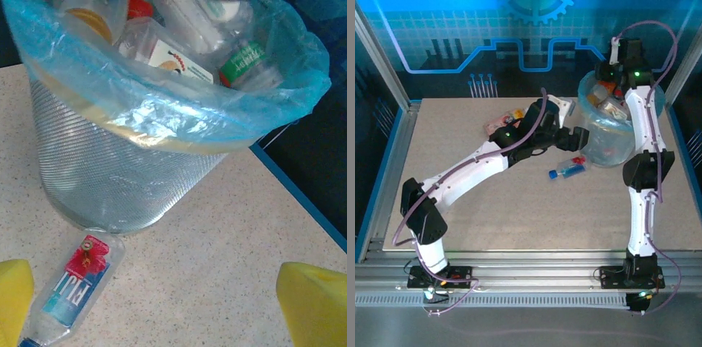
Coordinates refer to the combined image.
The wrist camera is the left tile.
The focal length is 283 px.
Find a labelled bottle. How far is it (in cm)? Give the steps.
Location: (79, 285)
Endpoints: (50, 279), (91, 307)
Apparent size = sqrt((91 - 50)**2 + (307 - 279)**2) = 50 px
Real size ~ 5.6 cm
Depth = focal length * real size / apparent size = 283 * 5.6 / 50 = 31.7 cm
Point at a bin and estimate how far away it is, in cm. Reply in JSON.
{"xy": [113, 181], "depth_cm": 26.2}
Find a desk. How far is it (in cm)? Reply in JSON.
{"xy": [229, 246], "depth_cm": 45.7}
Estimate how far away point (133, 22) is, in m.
0.250
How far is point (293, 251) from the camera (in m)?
0.493
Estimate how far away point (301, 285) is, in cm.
7.9
